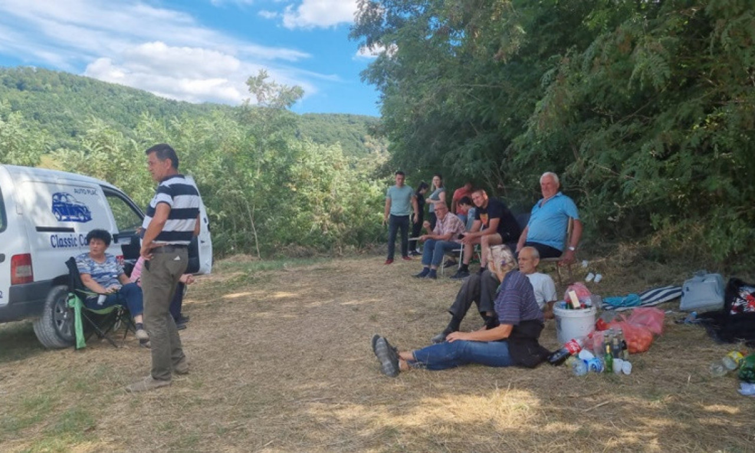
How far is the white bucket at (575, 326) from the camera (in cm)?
431.6
